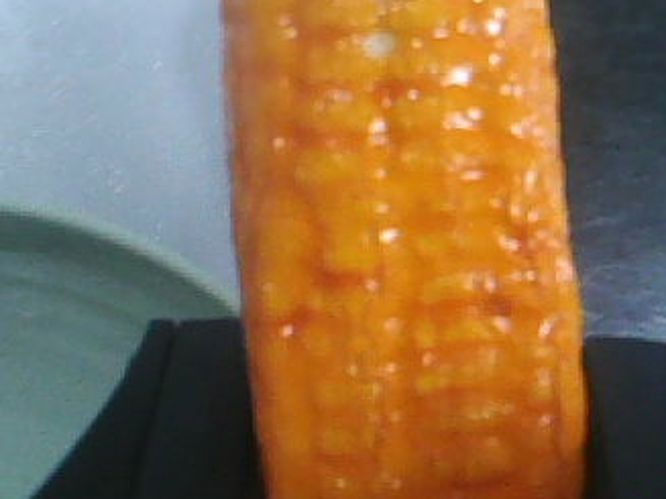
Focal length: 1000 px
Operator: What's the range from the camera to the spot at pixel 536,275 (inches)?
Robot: 3.7 in.
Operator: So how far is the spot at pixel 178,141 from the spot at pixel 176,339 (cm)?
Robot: 12.6 cm.
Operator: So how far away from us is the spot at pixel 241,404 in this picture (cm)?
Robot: 9.9 cm.
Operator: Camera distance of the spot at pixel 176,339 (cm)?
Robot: 10.8 cm.
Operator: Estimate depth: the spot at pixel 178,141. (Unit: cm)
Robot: 22.8 cm.
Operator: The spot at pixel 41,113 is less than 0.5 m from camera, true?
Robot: Yes.
